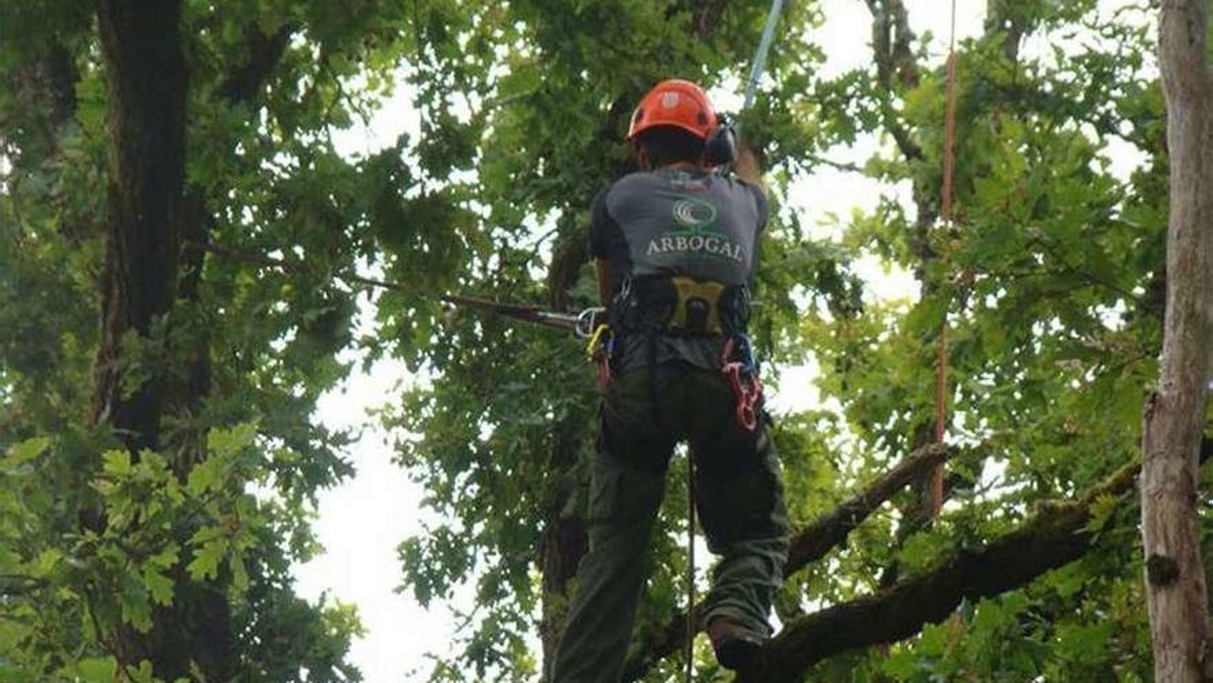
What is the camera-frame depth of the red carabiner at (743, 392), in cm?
1243.0
